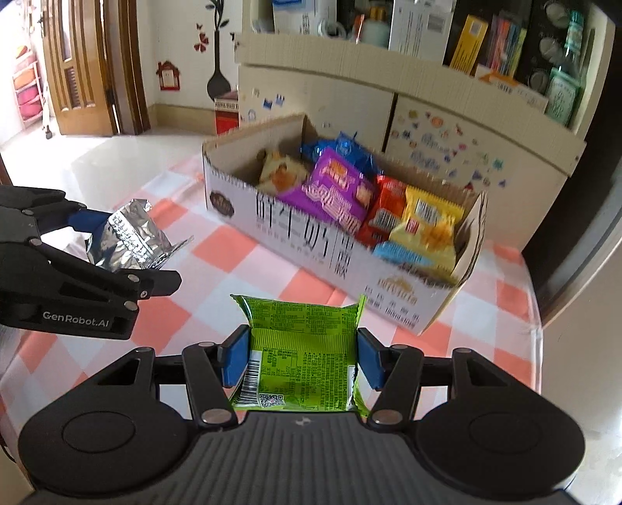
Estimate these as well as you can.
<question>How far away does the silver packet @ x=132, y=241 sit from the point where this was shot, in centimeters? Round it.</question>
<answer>It's roughly 17 cm from the lens.</answer>
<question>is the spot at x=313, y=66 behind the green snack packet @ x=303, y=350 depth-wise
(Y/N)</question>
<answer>Y</answer>
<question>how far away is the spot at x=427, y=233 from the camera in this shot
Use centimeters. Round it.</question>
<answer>I'd say 25 cm.</answer>
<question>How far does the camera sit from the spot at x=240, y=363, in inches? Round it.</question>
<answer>I'd say 4 in.</answer>
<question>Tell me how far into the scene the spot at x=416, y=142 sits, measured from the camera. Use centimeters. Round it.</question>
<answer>Depth: 35 cm.</answer>
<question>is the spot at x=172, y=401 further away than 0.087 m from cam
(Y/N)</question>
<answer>Y</answer>
